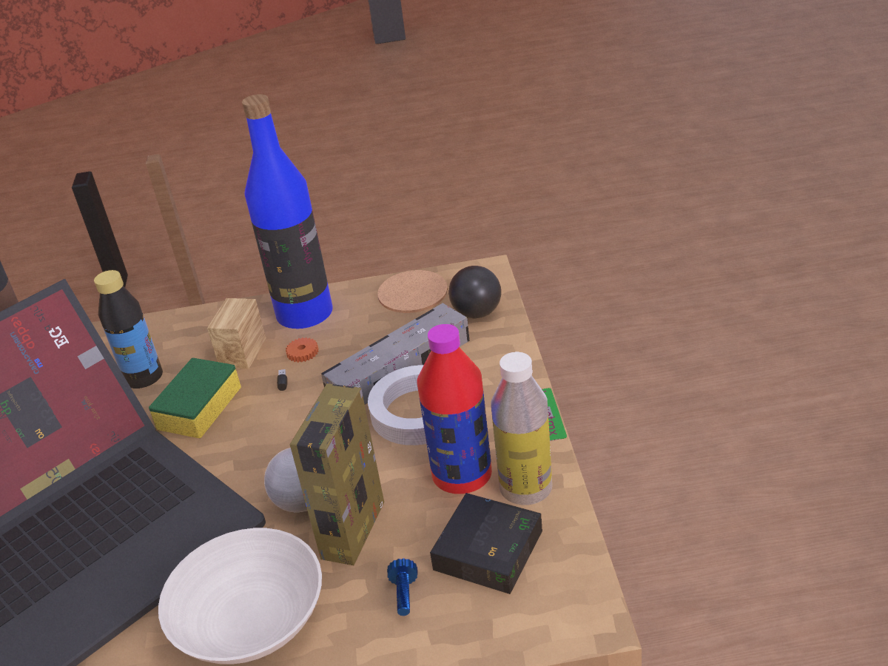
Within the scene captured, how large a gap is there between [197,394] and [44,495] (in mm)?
197

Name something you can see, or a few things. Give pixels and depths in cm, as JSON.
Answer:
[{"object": "coaster", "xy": [412, 291], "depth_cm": 135.7}, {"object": "plug", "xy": [282, 380], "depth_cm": 122.0}]

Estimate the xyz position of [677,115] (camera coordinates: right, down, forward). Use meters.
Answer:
(0.751, -0.701, 3.287)

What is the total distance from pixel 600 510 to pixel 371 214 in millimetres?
1321

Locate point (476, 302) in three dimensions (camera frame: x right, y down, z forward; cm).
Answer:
(4.0, -3.8, 125.8)

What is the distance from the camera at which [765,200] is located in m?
2.820

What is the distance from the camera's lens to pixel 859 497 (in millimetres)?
1939

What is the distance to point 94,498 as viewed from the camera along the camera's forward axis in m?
1.093

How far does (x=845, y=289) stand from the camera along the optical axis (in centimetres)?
245.9

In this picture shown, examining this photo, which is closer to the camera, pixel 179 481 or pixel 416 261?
pixel 179 481

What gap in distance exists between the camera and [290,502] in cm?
102.6

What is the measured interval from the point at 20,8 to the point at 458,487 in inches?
133.28

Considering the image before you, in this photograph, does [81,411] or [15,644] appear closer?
[15,644]

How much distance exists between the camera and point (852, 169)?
290.3 cm

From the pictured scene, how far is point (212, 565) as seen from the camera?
3.232ft

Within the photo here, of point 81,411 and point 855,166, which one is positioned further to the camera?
point 855,166

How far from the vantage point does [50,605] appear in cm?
98.3

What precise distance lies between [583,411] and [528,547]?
49.62 inches
